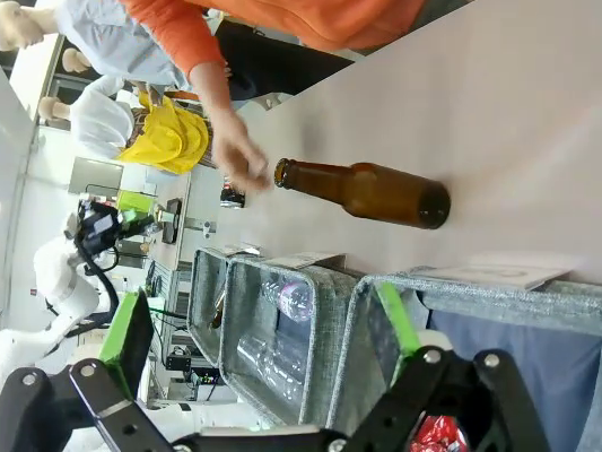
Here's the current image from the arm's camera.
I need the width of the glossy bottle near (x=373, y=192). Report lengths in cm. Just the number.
5.2

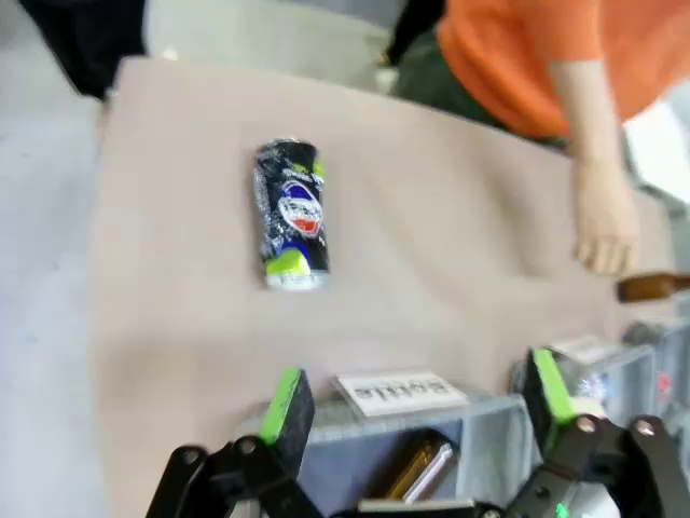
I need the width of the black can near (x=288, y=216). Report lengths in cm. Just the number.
6.1

